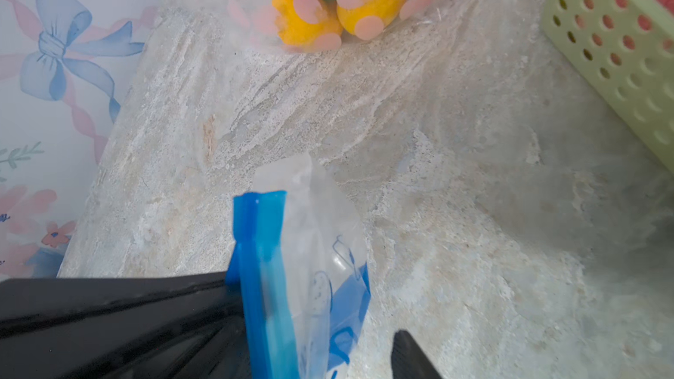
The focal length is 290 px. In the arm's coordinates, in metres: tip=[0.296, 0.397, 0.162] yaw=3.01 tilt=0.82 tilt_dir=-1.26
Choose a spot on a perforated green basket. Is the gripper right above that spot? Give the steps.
Perforated green basket: at (631, 26)
Where the gripper would land: (407, 300)
Offset right in the image ~ 0.127 m
Offset up in the image ~ 0.131 m
Image right, in the arm's axes = (cos(yaw), sin(yaw)) = (cos(3.01), sin(3.01)) = (-0.991, 0.131)
Image up, in the arm's axes = (-sin(yaw), cos(yaw)) = (-0.131, -0.991)
Move = offset right * image right + offset up * image up = 0.127 * (-0.991, 0.131) + 0.131 * (-0.131, -0.991) = (-0.143, -0.113) m
Goal = tip + move = (0.296, 0.397) + (-0.143, -0.113) = (0.153, 0.284) m
Length of the move = sqrt((-0.143)**2 + (-0.113)**2) = 0.182 m
Lined up (within 0.02 m)? 0.182 >= 0.02, so no
